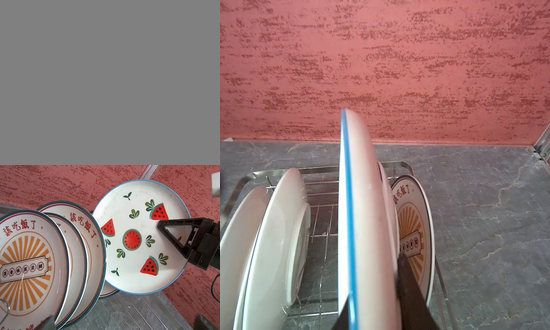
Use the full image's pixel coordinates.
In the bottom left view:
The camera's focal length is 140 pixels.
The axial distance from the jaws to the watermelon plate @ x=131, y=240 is 190 mm.
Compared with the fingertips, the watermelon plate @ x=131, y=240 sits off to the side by 17 mm to the right.
